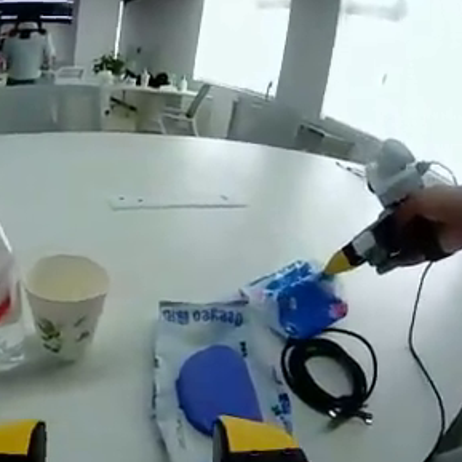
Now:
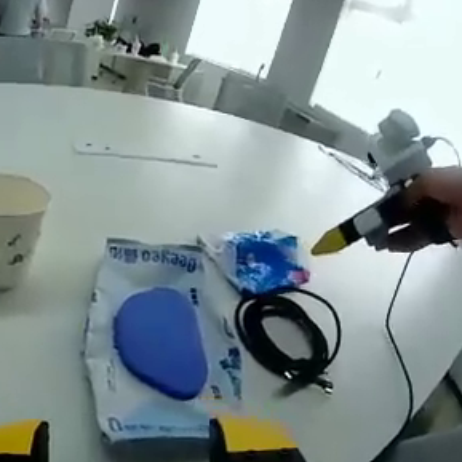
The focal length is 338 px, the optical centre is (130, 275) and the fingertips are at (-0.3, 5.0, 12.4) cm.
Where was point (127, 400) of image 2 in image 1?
[196, 454]
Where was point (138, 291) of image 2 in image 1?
[194, 352]
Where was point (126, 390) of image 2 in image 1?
[194, 446]
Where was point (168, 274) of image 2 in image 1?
[219, 331]
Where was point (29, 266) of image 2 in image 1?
[93, 339]
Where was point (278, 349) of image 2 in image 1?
[322, 389]
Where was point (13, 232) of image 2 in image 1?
[80, 314]
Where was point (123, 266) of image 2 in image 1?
[177, 328]
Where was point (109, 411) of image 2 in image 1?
out of view
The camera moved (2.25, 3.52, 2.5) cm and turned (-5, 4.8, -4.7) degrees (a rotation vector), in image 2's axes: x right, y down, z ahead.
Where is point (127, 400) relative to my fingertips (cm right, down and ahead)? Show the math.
Same point in image 1: (196, 454)
Lens distortion: too large to triangulate
Estimated depth ≈ 21.6 cm
Right of the camera ≈ -0.2 cm
Down from the camera ≈ 8.4 cm
Offset = (right, down, depth) − fingertips = (-0.2, 8.4, 21.6) − (-0.3, 5.0, 12.4) = (0.1, 3.4, 9.2) cm
Between the fingers? no
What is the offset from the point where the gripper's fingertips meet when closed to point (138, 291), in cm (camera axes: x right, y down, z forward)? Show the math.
Same point in image 1: (194, 352)
Lens distortion: too large to triangulate
Estimated depth ≈ 30.7 cm
Right of the camera = (x − centre x) × depth / focal length = (138 − 130) × 30.7 / 338 = 0.7 cm
Down from the camera = (y − centre y) × depth / focal length = (291 − 275) × 30.7 / 338 = 1.5 cm
Offset = (right, down, depth) − fingertips = (0.7, 1.5, 30.7) − (-0.3, 5.0, 12.4) = (1.0, -3.5, 18.3) cm
Between the fingers? no
